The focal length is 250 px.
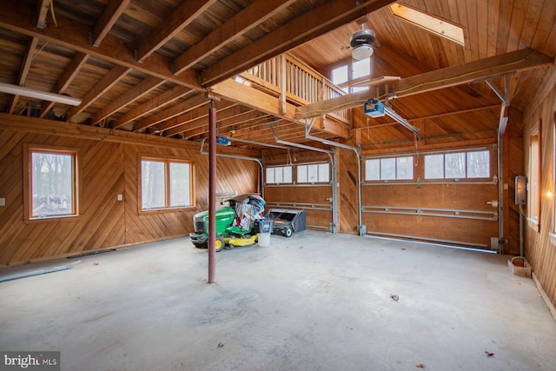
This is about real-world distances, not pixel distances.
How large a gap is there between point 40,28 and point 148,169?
4.78 metres

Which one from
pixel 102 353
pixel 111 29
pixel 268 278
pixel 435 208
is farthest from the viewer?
pixel 435 208

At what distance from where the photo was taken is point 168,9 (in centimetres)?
231

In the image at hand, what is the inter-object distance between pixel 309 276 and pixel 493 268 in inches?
124

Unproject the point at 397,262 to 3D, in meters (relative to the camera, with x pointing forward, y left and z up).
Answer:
(4.58, -2.20, -1.42)

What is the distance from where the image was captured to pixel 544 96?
328 cm

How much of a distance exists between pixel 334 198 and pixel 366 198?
0.95 metres

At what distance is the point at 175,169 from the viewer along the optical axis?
23.7 ft

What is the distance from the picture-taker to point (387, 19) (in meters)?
5.50

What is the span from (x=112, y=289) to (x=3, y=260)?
116 inches

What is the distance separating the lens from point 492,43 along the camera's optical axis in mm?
3254

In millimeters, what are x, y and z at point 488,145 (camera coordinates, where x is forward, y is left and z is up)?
(5305, -4494, 853)

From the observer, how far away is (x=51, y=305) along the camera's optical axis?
3006 mm

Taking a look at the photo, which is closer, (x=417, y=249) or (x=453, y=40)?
(x=453, y=40)

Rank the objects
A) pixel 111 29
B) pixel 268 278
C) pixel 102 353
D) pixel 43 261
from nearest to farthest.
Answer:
1. pixel 102 353
2. pixel 111 29
3. pixel 268 278
4. pixel 43 261

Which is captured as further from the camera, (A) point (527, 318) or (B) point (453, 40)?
(B) point (453, 40)

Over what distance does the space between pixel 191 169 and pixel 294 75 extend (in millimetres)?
4220

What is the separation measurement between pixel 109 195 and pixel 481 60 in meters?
7.29

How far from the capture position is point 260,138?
7.43 m

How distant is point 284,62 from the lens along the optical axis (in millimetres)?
4727

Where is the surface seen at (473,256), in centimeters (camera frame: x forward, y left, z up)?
(489, -384, -140)

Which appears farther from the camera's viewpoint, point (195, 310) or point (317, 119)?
point (317, 119)

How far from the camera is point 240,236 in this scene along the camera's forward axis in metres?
5.98
